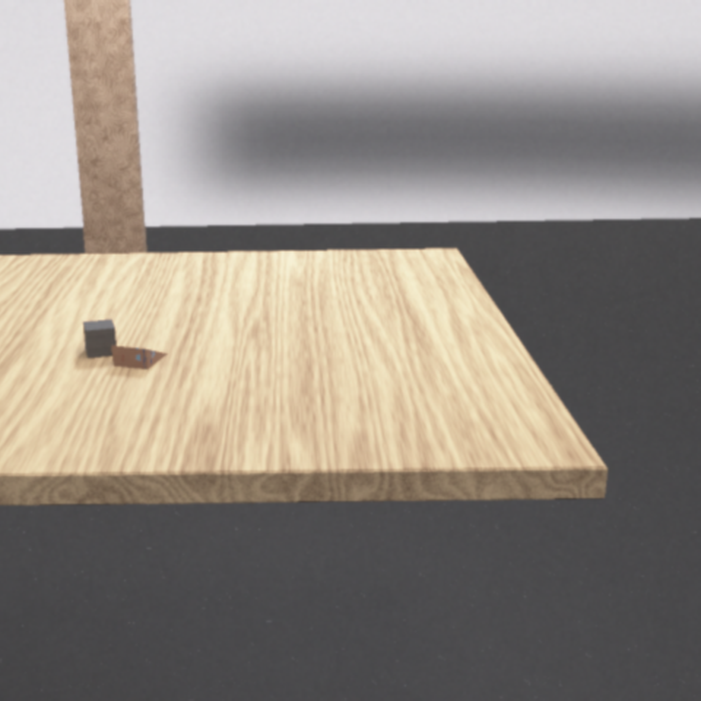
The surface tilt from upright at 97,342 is 0°.
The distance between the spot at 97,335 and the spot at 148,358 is 0.070 metres.
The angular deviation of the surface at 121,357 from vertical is 0°.
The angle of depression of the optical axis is 20°.
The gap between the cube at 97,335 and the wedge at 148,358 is 0.010 metres.
